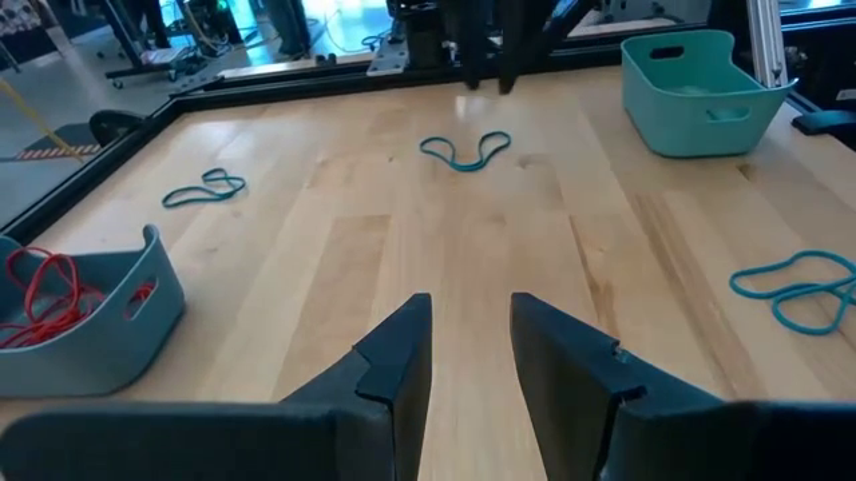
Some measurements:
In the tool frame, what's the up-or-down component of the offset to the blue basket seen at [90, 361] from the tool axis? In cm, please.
down: 8.4

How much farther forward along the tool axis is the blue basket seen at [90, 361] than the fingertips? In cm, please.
10.0

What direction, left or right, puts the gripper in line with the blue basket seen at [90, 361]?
left

